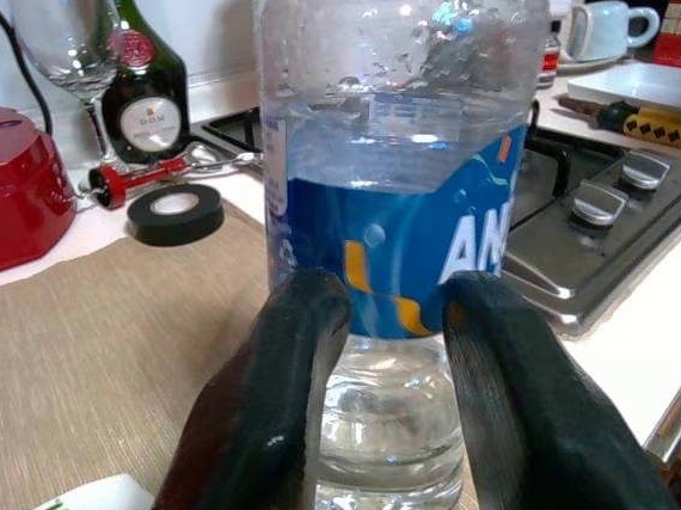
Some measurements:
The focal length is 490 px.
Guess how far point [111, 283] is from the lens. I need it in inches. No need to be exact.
Roughly 13 inches.
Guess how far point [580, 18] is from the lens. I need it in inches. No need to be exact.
Roughly 29 inches.
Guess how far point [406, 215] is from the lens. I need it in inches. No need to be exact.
Roughly 4 inches.
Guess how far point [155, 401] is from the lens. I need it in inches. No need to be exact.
Roughly 9 inches.
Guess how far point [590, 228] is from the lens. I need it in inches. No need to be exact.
Roughly 13 inches.
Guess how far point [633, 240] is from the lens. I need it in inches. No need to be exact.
Roughly 13 inches.
